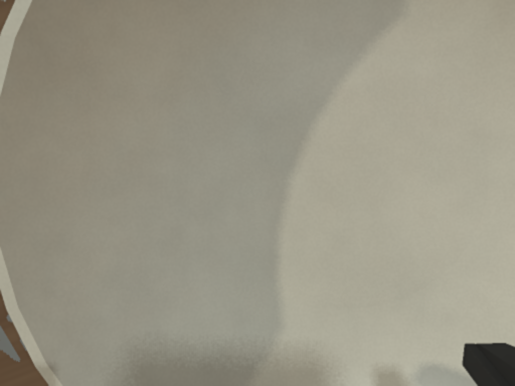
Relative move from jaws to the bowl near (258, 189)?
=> 0 in right, then 1 in up, then 2 in forward
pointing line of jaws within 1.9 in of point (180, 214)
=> yep
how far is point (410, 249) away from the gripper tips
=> 3 in
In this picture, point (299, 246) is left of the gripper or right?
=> right
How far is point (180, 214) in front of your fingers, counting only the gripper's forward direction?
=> 2 in
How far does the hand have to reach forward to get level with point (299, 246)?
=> 2 in
